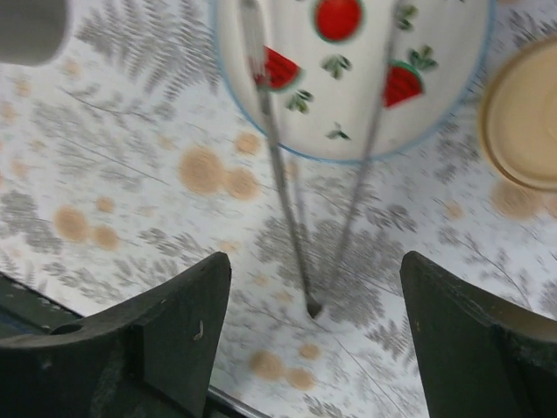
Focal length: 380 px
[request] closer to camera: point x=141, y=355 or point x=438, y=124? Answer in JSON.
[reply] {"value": "point x=141, y=355"}
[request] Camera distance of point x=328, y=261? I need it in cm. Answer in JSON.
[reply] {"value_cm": 35.7}
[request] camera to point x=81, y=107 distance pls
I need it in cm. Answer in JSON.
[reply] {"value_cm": 38.4}
